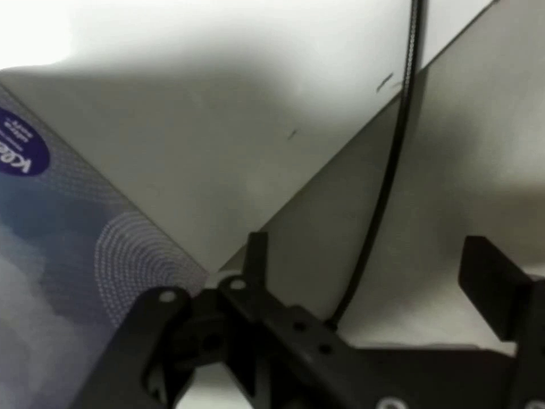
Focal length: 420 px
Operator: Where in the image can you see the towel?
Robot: I can't tell, because I don't see any towel.
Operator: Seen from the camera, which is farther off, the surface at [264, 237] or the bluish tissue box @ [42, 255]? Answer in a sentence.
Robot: That would be the surface at [264, 237].
